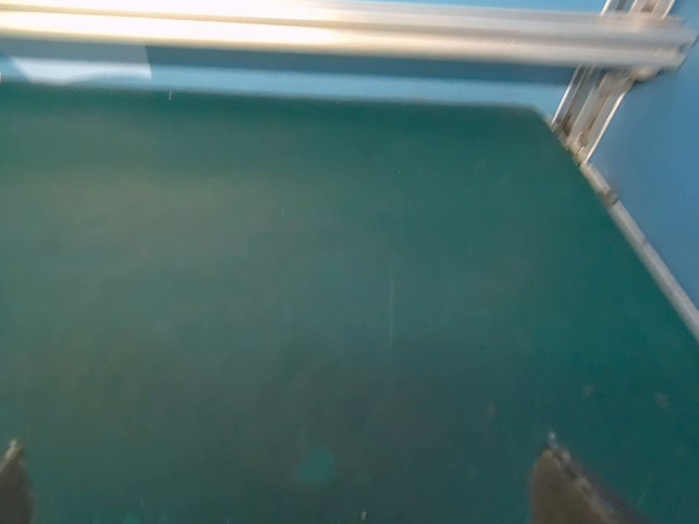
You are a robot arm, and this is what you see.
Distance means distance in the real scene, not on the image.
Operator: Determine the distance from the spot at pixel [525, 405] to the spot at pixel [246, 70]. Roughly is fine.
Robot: Approximately 0.34 metres.
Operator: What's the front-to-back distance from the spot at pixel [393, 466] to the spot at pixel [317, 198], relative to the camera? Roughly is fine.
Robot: Approximately 0.12 metres.
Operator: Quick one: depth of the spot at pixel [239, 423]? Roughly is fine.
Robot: Approximately 0.26 metres.
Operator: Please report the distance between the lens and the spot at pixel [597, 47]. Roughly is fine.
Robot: Approximately 0.44 metres.
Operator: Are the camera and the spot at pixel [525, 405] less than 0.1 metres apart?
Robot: No.
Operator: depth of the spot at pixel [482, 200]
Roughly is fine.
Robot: Approximately 0.42 metres.
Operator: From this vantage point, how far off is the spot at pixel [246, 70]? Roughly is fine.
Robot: Approximately 0.45 metres.
